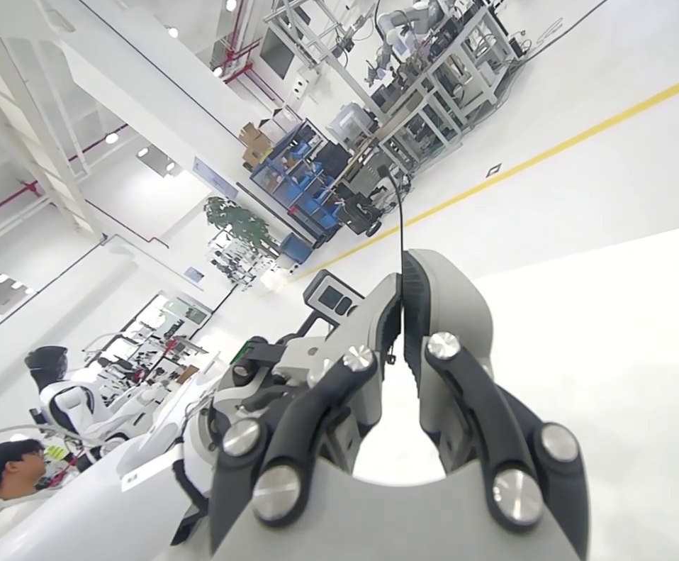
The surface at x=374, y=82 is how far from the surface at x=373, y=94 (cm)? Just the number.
17.4
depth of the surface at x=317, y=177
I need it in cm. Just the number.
492.3
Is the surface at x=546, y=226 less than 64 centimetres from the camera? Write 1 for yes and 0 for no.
0
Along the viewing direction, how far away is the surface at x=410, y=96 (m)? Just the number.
3.484
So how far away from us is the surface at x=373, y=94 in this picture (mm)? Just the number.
3940
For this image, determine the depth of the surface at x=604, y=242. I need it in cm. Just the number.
112.9
